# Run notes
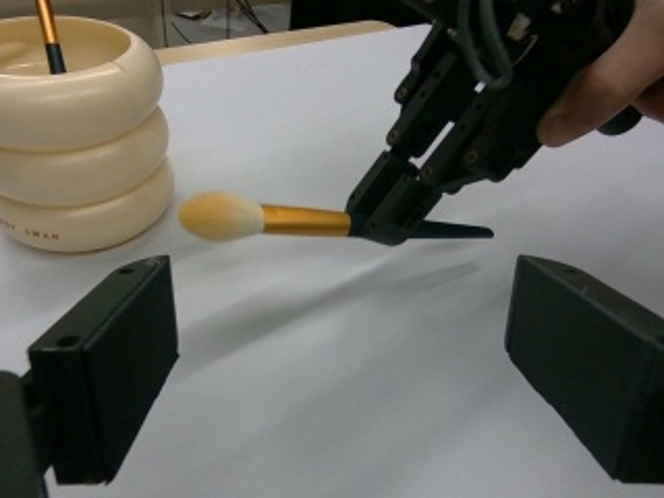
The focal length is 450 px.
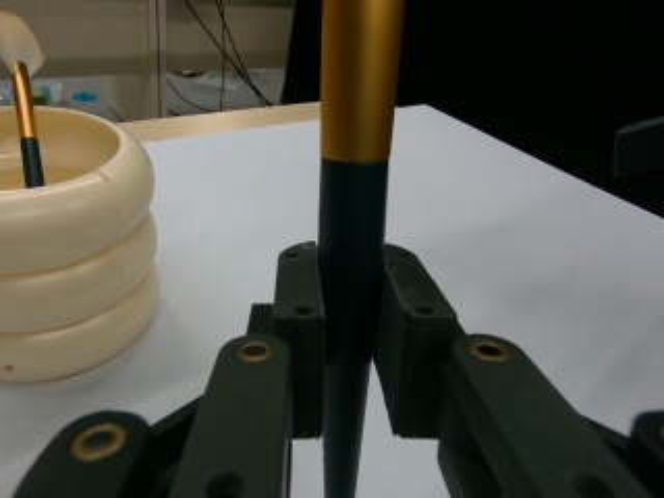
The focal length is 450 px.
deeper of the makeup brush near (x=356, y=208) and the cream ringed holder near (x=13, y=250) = the cream ringed holder
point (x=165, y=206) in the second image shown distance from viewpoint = 0.335 m
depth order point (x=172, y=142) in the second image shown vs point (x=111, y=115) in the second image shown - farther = point (x=111, y=115) in the second image shown
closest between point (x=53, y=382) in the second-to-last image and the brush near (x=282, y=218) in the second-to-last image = point (x=53, y=382) in the second-to-last image
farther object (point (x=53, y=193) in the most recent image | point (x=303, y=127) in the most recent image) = point (x=303, y=127) in the most recent image
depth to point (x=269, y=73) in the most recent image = 1.885 m
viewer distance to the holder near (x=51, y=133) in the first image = 0.190 m
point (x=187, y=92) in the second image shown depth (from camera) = 2.217 m
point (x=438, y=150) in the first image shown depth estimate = 0.198 m
